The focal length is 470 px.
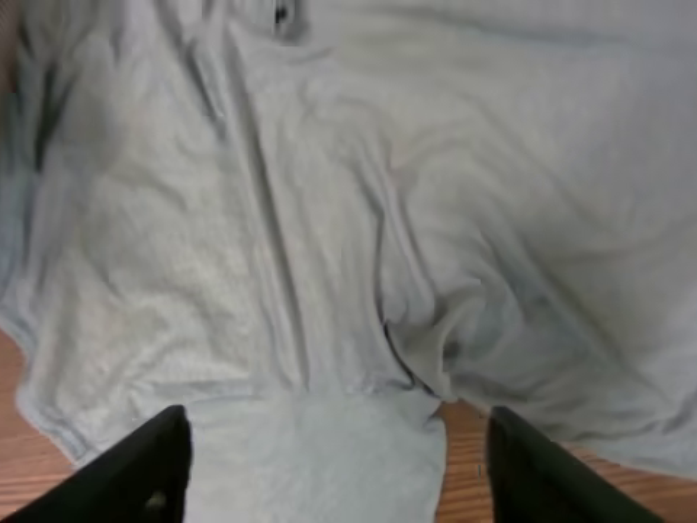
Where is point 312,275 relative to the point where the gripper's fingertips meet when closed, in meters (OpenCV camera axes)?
(-0.020, -0.025, 0.203)

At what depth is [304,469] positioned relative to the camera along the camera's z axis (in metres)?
0.31

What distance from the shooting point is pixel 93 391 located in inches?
11.01

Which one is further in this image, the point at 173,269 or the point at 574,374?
the point at 574,374

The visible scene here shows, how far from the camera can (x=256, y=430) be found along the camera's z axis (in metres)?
0.30

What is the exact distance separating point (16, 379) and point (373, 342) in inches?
8.49

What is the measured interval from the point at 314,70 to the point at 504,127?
0.426 ft

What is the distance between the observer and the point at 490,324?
323 millimetres

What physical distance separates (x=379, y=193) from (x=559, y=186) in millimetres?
127

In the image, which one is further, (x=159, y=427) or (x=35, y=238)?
(x=35, y=238)

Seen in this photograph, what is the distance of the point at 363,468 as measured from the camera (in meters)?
0.32

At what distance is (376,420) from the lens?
0.31 meters

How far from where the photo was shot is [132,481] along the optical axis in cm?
6.9

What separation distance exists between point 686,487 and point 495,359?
0.20 m

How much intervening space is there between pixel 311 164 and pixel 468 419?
0.20 metres

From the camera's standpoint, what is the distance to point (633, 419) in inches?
13.87

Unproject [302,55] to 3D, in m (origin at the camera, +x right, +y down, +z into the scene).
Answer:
(-0.028, -0.125, 0.286)

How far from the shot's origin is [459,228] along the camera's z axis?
0.31 metres

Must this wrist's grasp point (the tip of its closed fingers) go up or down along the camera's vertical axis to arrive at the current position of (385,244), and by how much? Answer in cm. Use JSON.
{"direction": "up", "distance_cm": 4.5}

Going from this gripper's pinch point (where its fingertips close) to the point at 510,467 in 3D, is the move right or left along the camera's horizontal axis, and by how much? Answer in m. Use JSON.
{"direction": "right", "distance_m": 0.031}

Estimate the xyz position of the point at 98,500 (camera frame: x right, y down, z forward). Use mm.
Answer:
(-33, 31, 60)

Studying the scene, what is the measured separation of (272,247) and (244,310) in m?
0.04

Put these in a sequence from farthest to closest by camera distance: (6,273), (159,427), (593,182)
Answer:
(593,182), (6,273), (159,427)

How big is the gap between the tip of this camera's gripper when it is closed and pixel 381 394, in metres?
0.23

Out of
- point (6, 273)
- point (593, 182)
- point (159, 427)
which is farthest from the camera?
point (593, 182)

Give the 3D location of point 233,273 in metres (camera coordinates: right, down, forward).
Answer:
(-0.071, 0.008, 0.289)
